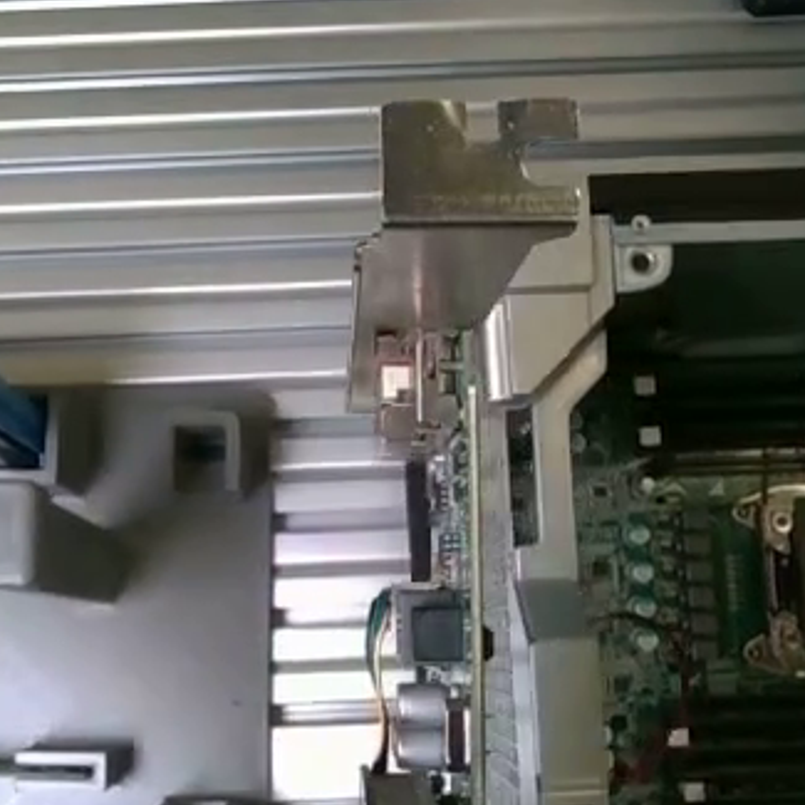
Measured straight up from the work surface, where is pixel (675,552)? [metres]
Its height is 0.021 metres.
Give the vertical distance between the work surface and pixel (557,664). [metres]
It's 0.172 metres up.
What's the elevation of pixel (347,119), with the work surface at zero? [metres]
Its height is 0.000 metres.
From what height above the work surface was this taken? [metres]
The camera is at 0.410 metres.
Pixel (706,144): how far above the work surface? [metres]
It's 0.000 metres up.
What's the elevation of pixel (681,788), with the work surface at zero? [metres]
Its height is 0.037 metres.
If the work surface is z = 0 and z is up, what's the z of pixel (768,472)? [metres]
Its height is 0.021 metres.
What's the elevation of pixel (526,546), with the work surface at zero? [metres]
It's 0.156 metres up.
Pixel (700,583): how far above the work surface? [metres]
It's 0.025 metres up.
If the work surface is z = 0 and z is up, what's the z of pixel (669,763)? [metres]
It's 0.024 metres up.
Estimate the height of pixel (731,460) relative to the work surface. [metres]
It's 0.022 metres up.
